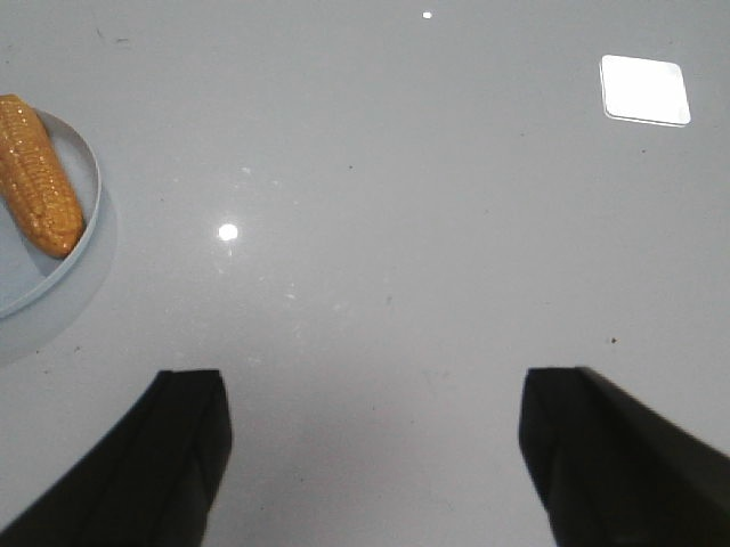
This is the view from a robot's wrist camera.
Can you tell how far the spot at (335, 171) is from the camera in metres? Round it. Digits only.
0.43
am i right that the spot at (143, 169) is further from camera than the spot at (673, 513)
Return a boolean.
true
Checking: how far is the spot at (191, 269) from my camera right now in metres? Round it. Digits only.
0.39
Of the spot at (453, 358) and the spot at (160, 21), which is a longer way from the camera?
spot at (160, 21)
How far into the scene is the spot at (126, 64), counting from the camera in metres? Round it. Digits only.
0.48
